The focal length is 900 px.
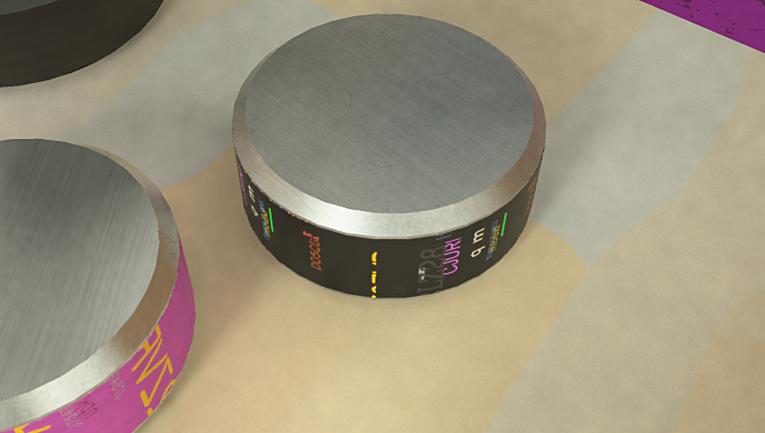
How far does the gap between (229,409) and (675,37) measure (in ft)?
0.661

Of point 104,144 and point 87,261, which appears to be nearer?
point 87,261

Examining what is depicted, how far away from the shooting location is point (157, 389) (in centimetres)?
21.4

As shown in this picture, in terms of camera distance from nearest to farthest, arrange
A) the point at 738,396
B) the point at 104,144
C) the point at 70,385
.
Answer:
the point at 70,385, the point at 738,396, the point at 104,144

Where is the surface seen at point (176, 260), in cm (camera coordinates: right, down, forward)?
(-4.8, 1.0, 21.2)

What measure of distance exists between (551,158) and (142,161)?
0.125 meters

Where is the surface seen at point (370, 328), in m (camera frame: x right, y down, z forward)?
(-0.003, 0.030, 0.238)

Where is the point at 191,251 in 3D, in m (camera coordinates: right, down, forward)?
(-0.054, 0.010, 0.254)

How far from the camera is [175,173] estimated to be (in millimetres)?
272

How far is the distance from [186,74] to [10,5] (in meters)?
0.057

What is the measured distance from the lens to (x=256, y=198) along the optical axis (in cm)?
23.3

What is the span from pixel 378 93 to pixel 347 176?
0.031 m

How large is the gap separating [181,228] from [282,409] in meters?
0.066

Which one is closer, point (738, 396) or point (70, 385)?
point (70, 385)

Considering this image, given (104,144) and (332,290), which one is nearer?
(332,290)

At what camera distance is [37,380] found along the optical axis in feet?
0.616

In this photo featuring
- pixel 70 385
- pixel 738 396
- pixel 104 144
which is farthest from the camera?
pixel 104 144

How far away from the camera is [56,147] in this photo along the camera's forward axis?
0.230m

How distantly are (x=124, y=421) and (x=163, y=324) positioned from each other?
25 millimetres

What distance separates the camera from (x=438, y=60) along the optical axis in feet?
0.832

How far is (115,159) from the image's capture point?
0.752ft

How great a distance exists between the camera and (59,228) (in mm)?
213

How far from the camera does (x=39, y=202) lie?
21.8cm
